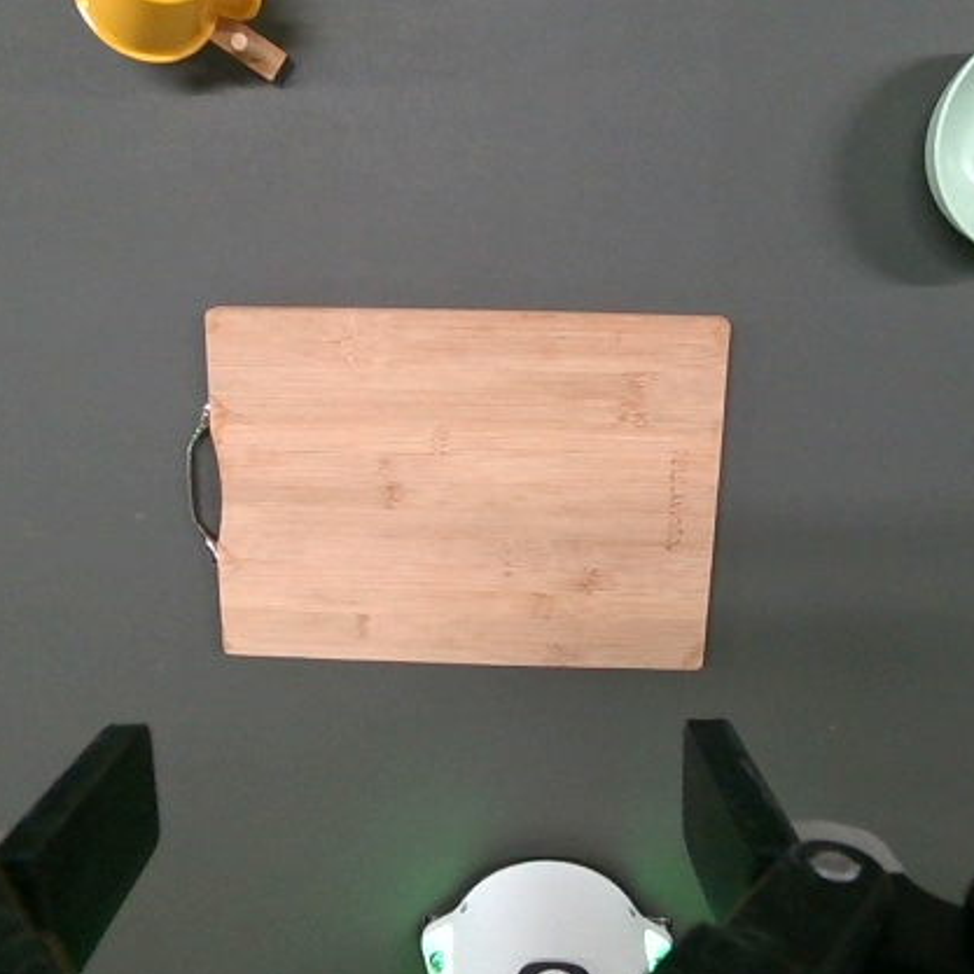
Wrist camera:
Operator: Compute the distance from the fingertips to the wooden cutting board at pixel (475, 487). Tell me briefly.
Robot: Around 432 mm to the wooden cutting board at pixel (475, 487).
